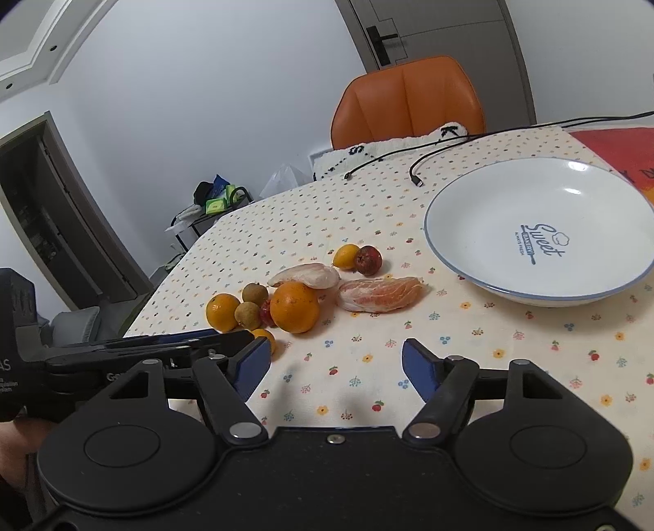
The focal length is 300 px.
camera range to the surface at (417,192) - 37.9cm
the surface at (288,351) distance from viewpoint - 24.4cm
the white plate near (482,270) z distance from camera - 22.2cm
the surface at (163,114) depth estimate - 168.6cm
